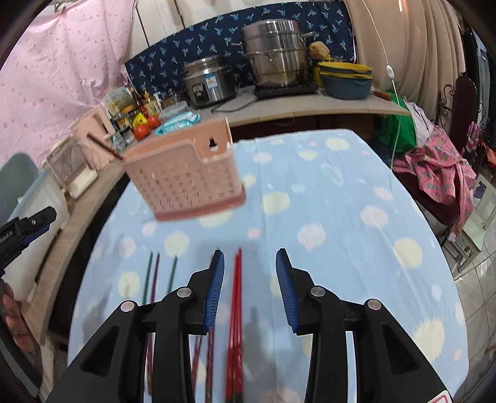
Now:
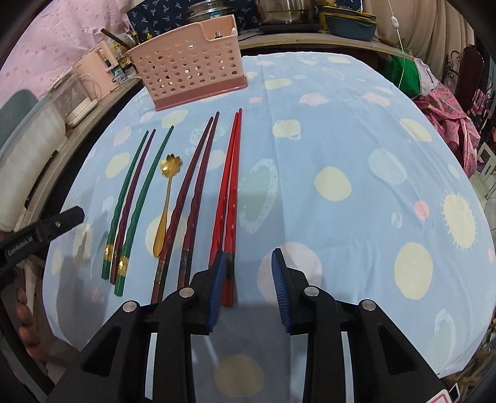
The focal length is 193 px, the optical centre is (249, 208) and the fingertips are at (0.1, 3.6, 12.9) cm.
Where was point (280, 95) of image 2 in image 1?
[278, 227]
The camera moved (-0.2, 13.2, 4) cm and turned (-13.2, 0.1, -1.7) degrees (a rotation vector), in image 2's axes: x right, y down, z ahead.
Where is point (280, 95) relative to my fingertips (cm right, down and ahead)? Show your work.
Same point in image 1: (278, 227)
Lens distortion: too large to triangulate
Depth ≈ 25.0 cm
Right of the camera ≈ 4.7 cm
Down from the camera ≈ -16.9 cm
Offset = (right, down, depth) - fingertips = (4.7, -16.9, 25.0) - (0.1, 3.6, 12.9) = (4.6, -20.5, 12.1) cm
Between the fingers? no
